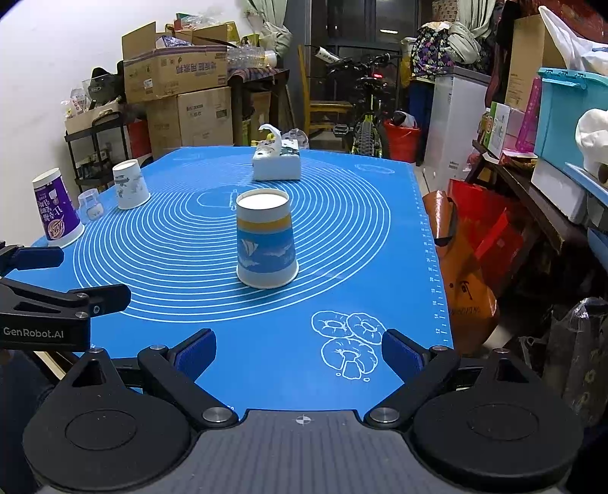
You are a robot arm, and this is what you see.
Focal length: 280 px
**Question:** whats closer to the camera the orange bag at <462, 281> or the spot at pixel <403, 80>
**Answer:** I'd say the orange bag at <462, 281>.

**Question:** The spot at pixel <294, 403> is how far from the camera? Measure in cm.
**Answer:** It's 18.8 centimetres away.

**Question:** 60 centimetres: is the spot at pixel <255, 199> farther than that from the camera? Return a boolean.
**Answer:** false

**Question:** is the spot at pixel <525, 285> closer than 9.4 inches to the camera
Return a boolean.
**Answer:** false

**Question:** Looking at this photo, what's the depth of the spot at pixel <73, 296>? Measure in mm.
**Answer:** The depth is 113 millimetres.

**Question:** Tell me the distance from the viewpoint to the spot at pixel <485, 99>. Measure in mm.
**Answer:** Approximately 959 millimetres.

